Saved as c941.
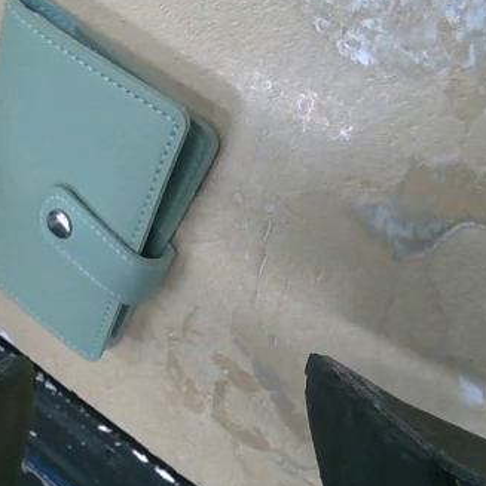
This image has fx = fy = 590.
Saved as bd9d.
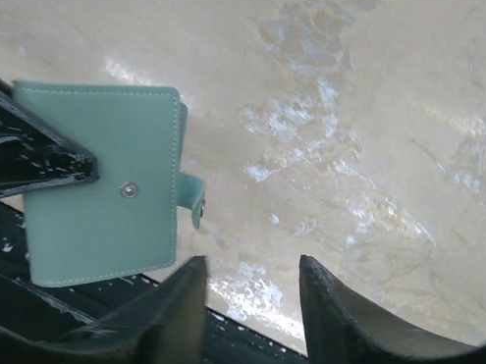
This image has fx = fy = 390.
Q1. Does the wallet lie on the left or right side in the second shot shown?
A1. Left

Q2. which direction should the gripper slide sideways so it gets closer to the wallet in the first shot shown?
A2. Left

